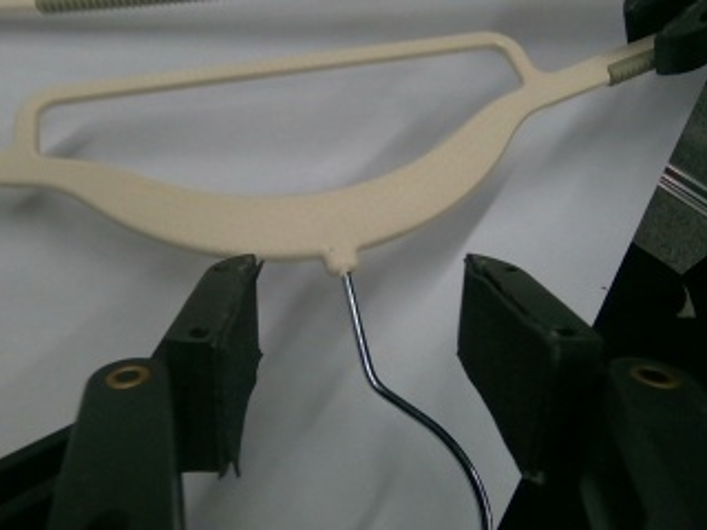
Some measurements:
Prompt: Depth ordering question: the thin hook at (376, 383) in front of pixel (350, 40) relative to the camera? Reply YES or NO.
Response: YES

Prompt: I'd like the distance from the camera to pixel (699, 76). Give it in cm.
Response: 23.4 centimeters

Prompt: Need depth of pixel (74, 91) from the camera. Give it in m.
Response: 0.148 meters

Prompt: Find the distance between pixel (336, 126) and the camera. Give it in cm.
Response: 17.0 centimeters

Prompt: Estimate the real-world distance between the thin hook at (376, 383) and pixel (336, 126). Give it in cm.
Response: 9.1 centimeters

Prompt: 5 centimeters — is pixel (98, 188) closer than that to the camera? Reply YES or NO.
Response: NO

